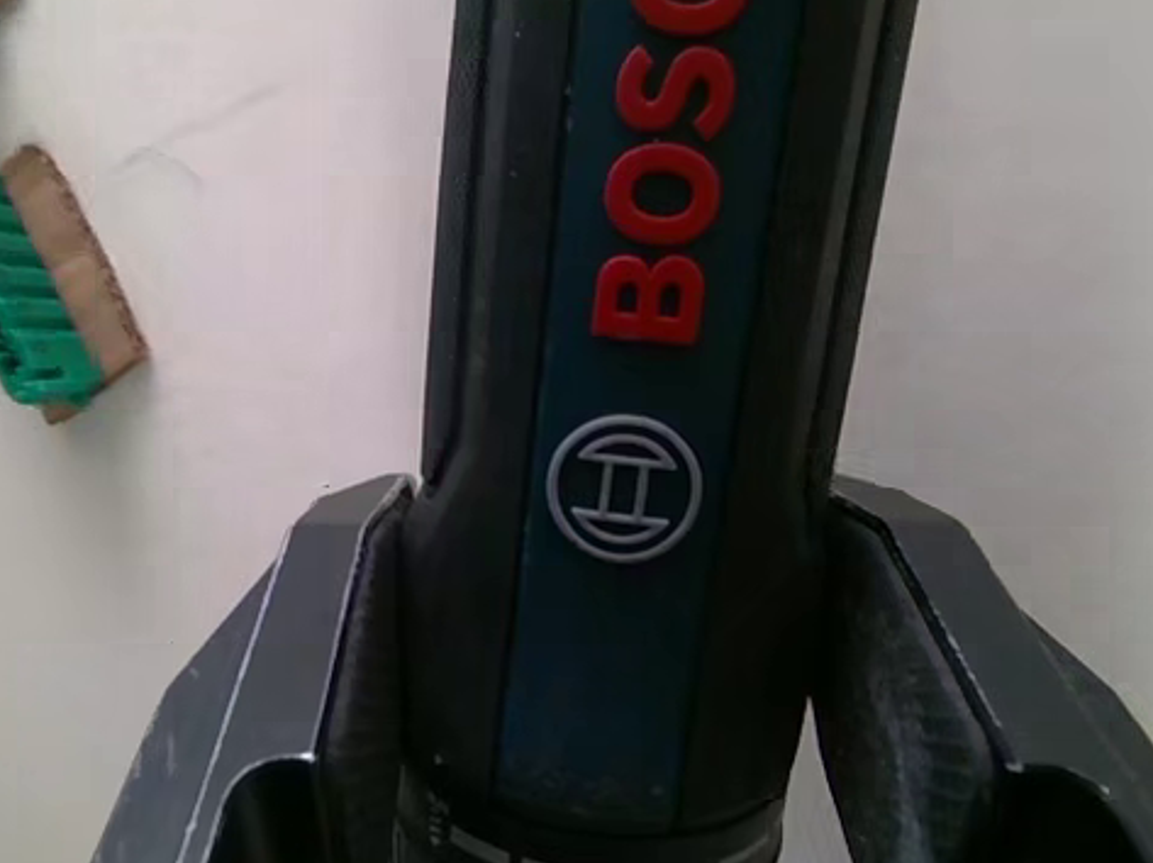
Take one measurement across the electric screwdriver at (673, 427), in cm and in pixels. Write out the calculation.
Physical size ≈ 3.3 cm
Edges: (428, 404), (835, 443)
Size in pixels = √((835 - 428)² + (443 - 404)²) = 409 px
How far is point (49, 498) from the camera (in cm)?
16.7
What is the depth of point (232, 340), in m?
0.15
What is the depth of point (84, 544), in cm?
16.5
